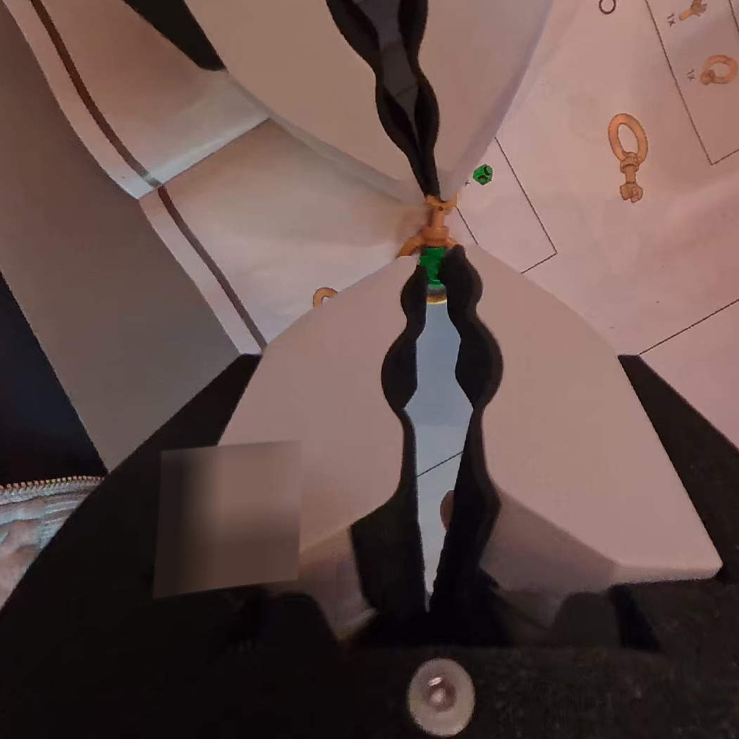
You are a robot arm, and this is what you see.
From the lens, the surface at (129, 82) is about 14.2 cm away.
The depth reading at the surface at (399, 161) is 11.4 cm.
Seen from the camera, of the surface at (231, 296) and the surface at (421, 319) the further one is the surface at (231, 296).
